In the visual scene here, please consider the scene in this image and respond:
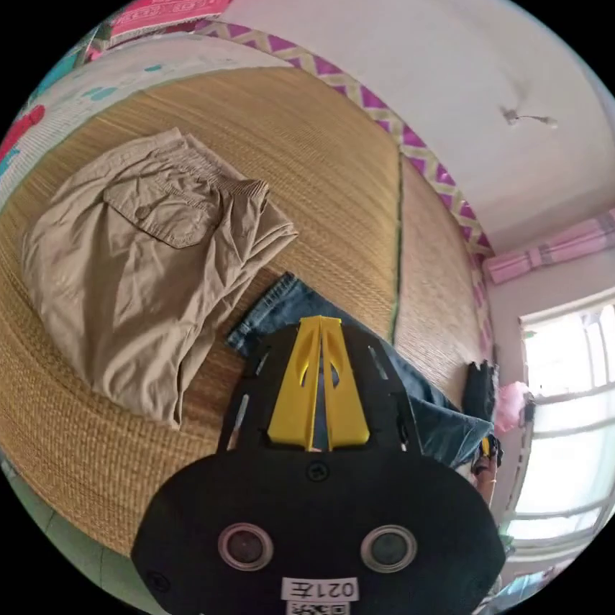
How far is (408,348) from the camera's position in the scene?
766 mm

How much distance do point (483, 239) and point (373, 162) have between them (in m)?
2.470

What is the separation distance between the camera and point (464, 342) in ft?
3.966

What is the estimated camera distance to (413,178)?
1.604 meters

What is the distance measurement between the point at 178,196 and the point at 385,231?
85.6cm

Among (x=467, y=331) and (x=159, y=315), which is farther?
(x=467, y=331)

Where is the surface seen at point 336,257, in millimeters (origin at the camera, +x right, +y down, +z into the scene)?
(95, -166, 654)

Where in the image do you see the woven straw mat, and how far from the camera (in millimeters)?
(321, 180), 744 millimeters

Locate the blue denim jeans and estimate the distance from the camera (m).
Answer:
(282,310), 0.488 m

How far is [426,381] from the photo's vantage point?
30.11 inches

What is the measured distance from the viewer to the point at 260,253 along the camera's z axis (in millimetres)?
474

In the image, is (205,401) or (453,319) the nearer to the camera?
(205,401)

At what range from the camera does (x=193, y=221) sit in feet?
1.197

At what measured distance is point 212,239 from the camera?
382mm

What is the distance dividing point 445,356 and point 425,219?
108.7cm

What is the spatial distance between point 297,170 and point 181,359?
741 mm

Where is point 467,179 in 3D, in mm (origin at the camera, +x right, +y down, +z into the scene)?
(1915, -1611, 1700)

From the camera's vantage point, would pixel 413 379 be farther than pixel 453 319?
No

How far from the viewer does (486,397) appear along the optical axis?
3.059ft
